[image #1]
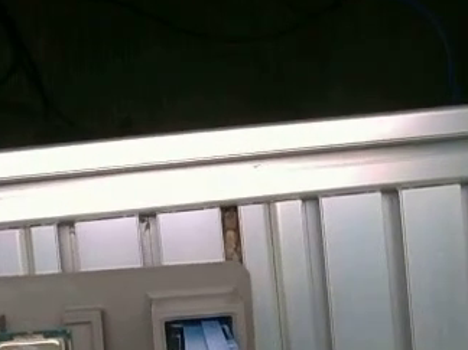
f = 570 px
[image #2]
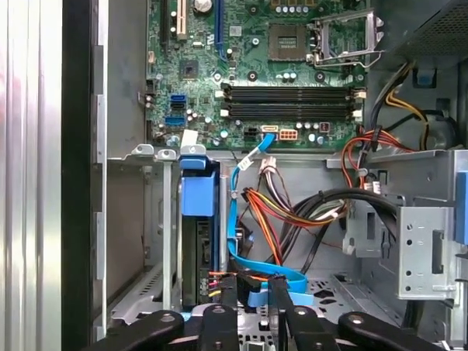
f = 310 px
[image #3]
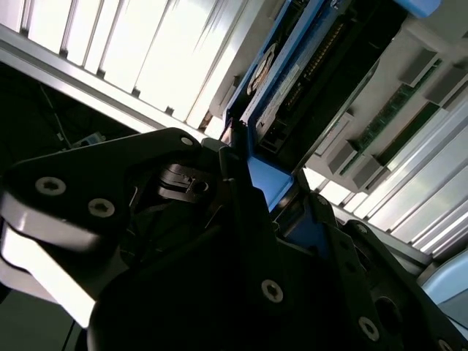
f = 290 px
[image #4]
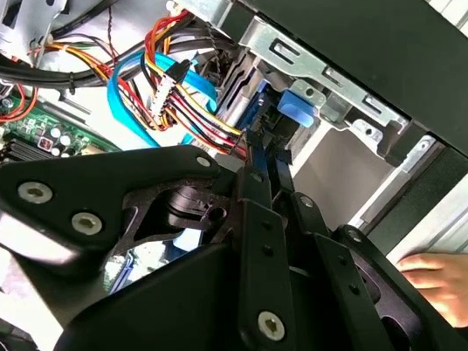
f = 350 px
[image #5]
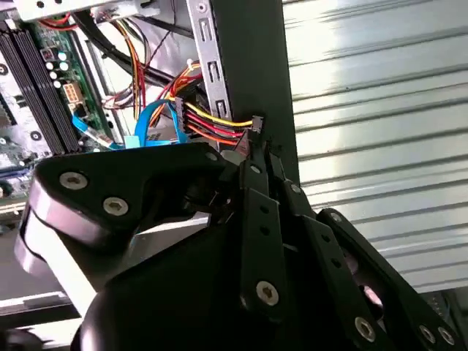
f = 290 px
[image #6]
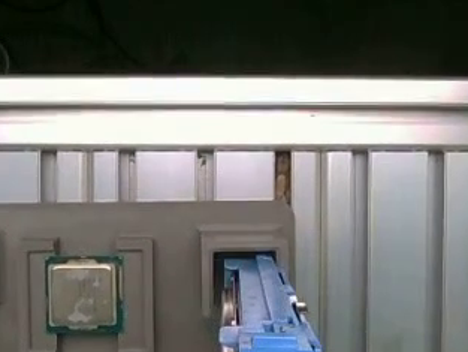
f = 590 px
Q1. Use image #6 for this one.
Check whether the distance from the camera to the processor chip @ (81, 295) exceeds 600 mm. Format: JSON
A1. {"result": false}

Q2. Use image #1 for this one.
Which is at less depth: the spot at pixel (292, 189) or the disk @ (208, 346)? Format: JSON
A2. {"result": "disk @ (208, 346)"}

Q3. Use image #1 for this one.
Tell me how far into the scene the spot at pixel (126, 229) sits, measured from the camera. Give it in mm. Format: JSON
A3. {"result_mm": 272}

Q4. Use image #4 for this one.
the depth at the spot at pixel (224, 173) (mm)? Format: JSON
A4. {"result_mm": 122}

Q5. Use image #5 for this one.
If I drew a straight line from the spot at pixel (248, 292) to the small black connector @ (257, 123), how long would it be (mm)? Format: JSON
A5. {"result_mm": 117}

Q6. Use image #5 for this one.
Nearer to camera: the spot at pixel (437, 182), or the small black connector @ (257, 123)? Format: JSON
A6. {"result": "small black connector @ (257, 123)"}

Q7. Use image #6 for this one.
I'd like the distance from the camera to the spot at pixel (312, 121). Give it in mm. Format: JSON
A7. {"result_mm": 304}

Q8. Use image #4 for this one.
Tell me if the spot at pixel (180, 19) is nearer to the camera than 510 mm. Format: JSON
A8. {"result": true}

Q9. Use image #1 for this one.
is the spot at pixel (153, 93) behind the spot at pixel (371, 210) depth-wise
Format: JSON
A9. {"result": true}

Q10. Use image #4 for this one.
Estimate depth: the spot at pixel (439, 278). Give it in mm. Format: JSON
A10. {"result_mm": 397}

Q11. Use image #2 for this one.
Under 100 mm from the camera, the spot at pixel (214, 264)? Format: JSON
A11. {"result": false}

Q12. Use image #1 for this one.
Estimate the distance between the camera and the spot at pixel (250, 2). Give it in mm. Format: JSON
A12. {"result_mm": 1133}

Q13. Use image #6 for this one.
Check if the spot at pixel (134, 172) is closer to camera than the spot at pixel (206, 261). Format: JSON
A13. {"result": false}

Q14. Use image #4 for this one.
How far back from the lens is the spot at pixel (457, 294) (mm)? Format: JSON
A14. {"result_mm": 391}

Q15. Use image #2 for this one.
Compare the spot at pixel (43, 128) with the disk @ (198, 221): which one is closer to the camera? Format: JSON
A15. {"result": "disk @ (198, 221)"}

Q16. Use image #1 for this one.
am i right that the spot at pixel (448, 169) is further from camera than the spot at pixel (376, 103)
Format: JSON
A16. {"result": false}

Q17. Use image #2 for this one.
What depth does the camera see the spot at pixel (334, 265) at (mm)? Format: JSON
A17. {"result_mm": 355}

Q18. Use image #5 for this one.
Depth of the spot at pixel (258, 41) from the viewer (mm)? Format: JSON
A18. {"result_mm": 156}

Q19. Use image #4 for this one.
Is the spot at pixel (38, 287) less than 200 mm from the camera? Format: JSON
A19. {"result": true}

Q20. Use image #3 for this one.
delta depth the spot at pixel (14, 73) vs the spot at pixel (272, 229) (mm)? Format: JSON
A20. {"result_mm": 1025}

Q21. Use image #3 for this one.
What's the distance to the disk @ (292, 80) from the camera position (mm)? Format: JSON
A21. {"result_mm": 124}

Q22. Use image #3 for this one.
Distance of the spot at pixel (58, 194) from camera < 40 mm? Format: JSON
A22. {"result": false}

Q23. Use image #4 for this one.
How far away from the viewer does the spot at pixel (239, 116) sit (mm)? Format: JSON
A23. {"result_mm": 167}

